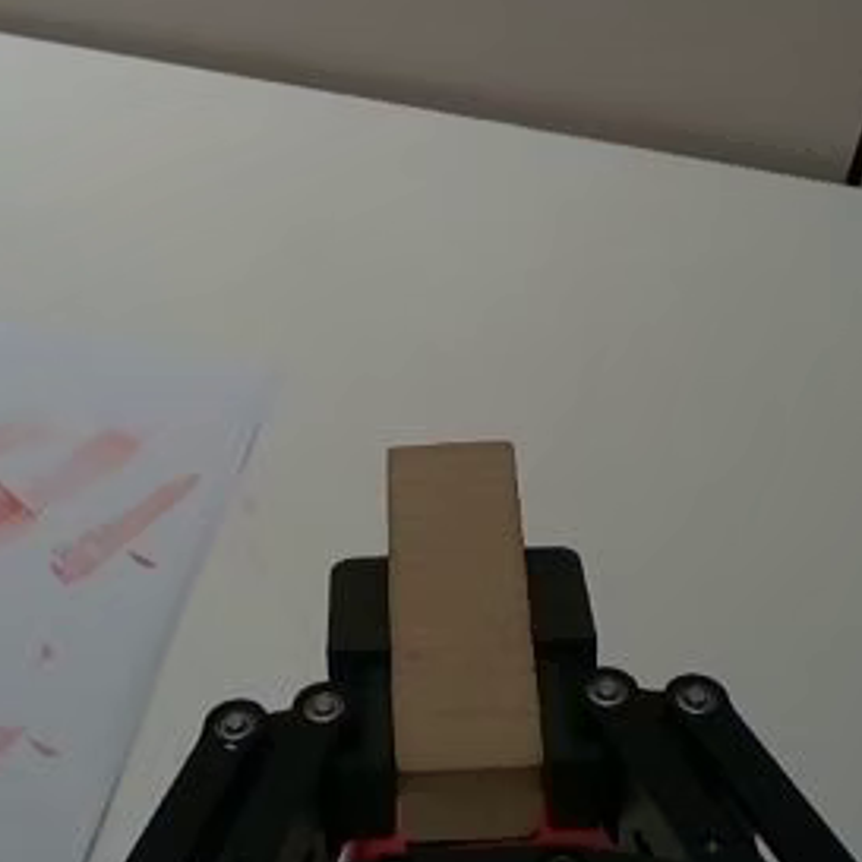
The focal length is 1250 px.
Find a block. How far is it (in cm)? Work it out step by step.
Position in the image: (459, 639)
Opposite edges: (390, 645), (535, 638)
Size in pixels = √((535 - 390)² + (645 - 638)²) = 145 px
Physical size ≈ 1.7 cm
Distance = focal length × physical size / size in pixels = 1250 × 1.7 / 145 = 14.7 cm
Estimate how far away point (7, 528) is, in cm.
30.9
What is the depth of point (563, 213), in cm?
38.0
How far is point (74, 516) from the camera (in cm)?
31.2
